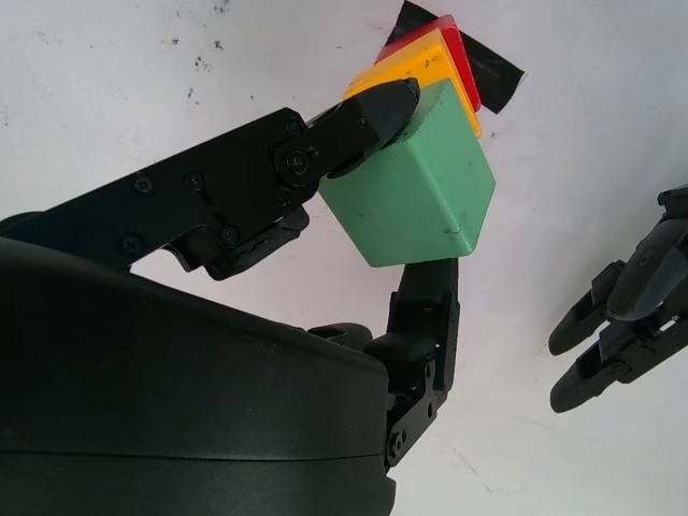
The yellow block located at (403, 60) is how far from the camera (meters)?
0.188

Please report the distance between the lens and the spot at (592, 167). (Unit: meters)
0.297

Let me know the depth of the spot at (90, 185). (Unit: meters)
0.365

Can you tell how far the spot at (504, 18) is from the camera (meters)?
0.250

